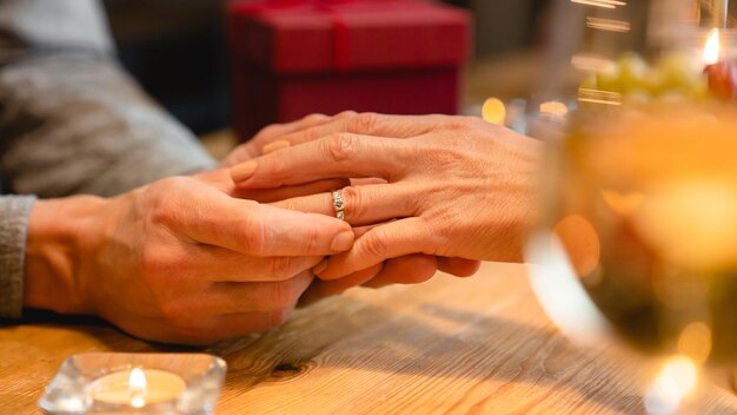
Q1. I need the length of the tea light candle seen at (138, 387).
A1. 38 millimetres

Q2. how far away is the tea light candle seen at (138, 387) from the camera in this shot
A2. 568 millimetres

